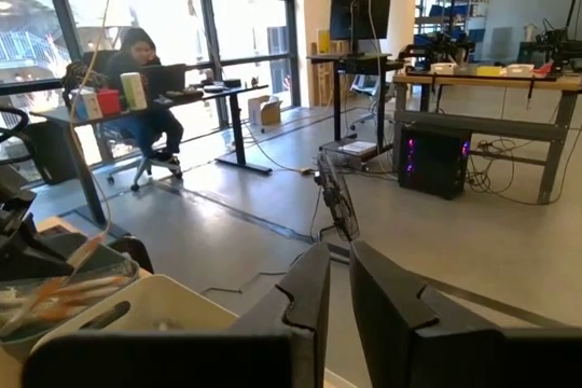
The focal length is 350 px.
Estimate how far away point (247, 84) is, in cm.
299.8
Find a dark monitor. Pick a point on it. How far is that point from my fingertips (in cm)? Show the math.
Where the fingertips would meet: at (344, 252), depth ≈ 10.9 cm
Dark monitor: at (350, 21), depth ≈ 287.1 cm
Ahead = object depth - fingertip depth = 287.1 - 10.9 = 276.2 cm
Right of the fingertips ≈ 32.1 cm
Down from the fingertips ≈ -144.5 cm
Straight-line distance = √(ahead² + right² + down²) = √(276.2² + 32.1² + (-144.5)²) = 313.4 cm
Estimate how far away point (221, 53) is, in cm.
431.5
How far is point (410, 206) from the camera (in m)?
2.55
